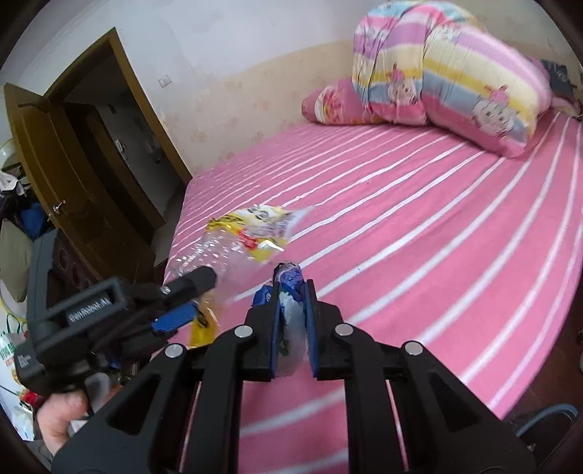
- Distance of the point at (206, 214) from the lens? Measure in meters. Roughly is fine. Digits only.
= 0.67
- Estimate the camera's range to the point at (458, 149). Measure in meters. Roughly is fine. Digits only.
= 0.40
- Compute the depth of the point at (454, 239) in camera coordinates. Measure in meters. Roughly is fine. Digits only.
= 0.24
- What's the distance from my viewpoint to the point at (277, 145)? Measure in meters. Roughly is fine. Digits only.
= 1.03
